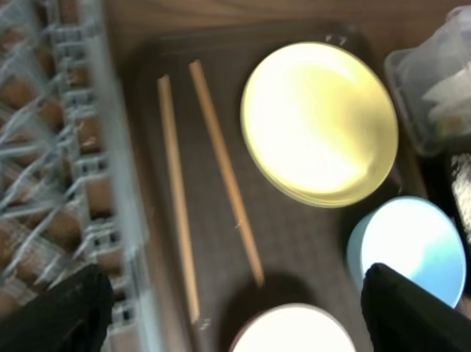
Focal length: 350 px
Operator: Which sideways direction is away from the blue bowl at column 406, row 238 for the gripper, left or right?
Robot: left
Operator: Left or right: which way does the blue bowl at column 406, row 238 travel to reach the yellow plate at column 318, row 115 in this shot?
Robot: left
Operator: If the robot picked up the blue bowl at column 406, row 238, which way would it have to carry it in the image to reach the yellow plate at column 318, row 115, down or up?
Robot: up
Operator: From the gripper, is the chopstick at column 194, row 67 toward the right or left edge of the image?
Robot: left
